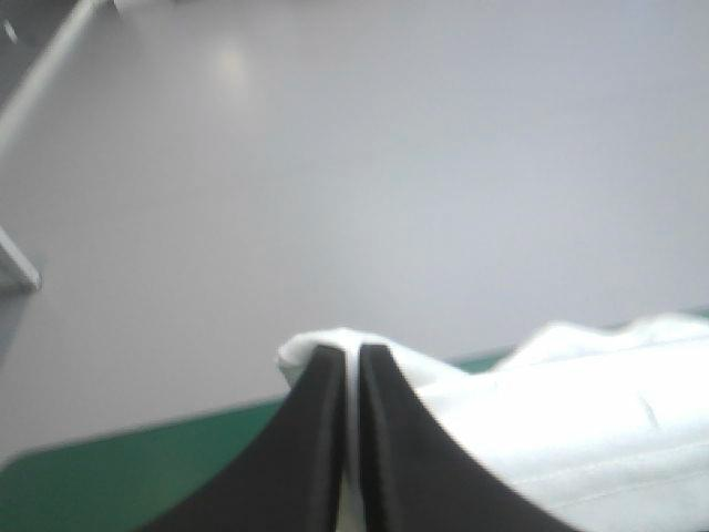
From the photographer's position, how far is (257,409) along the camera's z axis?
0.554 meters

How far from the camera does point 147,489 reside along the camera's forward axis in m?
0.510

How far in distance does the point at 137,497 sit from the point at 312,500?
1.713ft

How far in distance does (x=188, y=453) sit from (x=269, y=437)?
1.659ft

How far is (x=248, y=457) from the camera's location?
7.5 cm

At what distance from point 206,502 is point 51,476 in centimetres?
58.6

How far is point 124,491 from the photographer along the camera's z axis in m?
0.514

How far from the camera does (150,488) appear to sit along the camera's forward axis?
511mm

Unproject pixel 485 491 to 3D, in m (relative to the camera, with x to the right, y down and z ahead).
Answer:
(0.016, 0.030, 0.066)

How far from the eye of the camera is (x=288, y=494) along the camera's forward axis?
0.213 feet

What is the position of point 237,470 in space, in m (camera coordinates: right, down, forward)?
(-0.015, 0.030, 0.072)

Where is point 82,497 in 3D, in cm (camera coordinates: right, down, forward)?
(-24.9, 24.1, 51.6)

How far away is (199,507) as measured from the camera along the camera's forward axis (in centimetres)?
6.2

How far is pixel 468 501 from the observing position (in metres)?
0.064

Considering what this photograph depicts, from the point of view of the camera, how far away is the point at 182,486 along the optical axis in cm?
50.8
